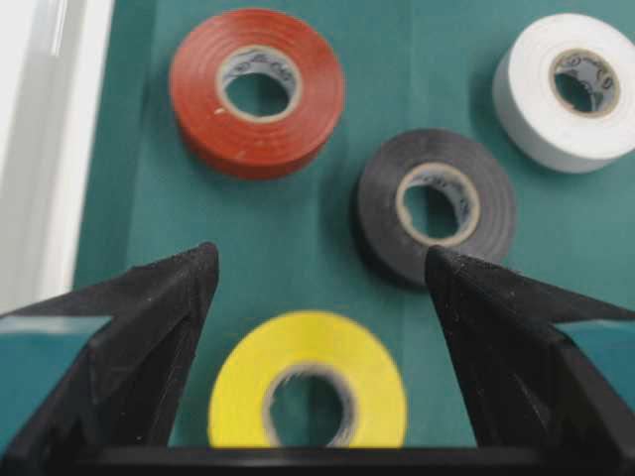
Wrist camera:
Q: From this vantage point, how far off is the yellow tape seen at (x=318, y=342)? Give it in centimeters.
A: 24.3 centimeters
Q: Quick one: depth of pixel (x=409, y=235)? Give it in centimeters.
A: 26.1 centimeters
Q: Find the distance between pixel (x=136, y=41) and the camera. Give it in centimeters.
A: 28.5 centimeters
